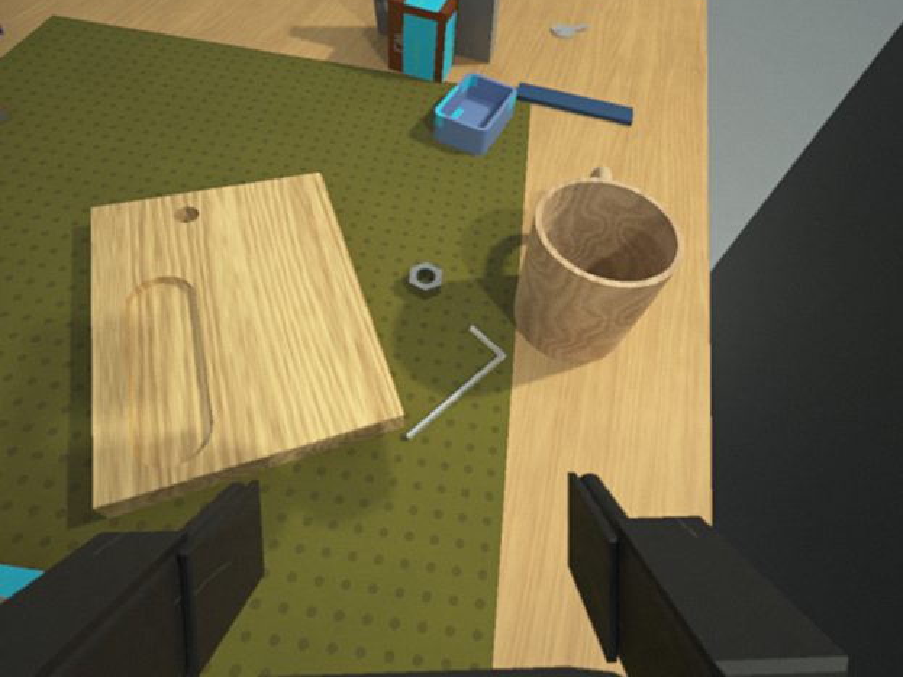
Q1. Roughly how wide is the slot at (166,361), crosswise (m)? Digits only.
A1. 0.035

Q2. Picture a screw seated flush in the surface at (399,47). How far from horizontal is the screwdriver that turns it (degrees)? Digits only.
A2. 0

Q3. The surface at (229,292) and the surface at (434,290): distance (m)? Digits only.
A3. 0.115

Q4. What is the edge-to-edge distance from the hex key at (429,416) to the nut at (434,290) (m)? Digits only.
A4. 0.031

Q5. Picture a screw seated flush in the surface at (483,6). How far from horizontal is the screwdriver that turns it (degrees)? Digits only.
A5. 18

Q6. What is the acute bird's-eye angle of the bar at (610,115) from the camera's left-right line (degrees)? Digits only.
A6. 14

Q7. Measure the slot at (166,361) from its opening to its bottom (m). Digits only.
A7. 0.005

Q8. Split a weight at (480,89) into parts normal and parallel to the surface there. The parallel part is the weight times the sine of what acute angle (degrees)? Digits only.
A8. 90

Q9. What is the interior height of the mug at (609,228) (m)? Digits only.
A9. 0.073

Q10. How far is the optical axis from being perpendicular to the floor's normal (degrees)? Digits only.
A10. 57

